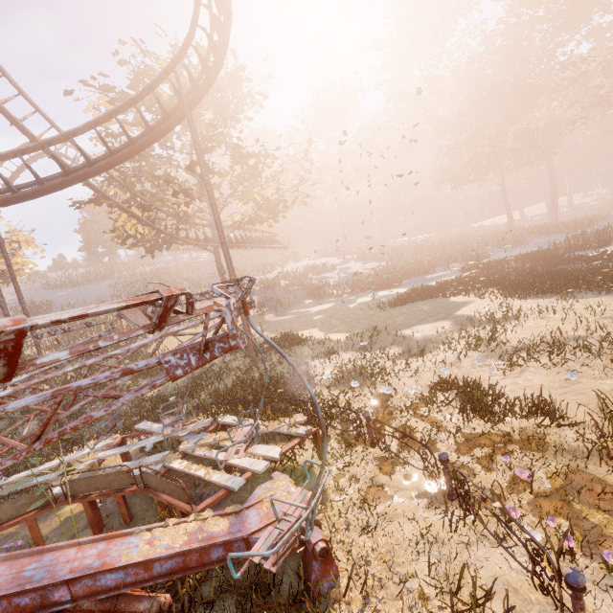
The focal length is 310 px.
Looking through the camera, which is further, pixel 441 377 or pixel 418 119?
pixel 418 119

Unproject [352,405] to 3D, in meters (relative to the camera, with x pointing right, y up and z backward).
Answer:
(1.29, -2.75, -8.51)

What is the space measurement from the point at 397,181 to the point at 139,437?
191 feet

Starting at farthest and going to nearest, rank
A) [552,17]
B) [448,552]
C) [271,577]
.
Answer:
[552,17] > [271,577] > [448,552]

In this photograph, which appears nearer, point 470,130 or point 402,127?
point 470,130

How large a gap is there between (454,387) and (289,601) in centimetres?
646

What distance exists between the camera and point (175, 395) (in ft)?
45.5

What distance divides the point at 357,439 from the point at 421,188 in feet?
269

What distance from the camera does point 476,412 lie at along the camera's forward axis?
22.4 ft

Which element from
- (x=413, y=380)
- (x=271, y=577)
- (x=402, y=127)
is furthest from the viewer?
(x=402, y=127)

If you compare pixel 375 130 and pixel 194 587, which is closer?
pixel 194 587

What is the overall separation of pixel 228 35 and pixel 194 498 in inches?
636

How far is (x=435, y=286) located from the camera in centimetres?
1941

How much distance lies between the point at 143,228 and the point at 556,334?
2368cm

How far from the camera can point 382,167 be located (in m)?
50.5

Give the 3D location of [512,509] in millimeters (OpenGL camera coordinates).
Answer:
(2728, -2677, -4051)

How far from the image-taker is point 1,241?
1157cm

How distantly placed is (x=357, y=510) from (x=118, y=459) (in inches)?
339

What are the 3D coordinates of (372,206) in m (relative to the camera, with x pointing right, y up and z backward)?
(16.82, 25.66, -78.56)

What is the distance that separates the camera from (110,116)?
438 inches

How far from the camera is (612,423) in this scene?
17.0 feet

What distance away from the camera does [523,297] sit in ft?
42.8

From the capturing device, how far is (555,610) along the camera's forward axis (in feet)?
10.3
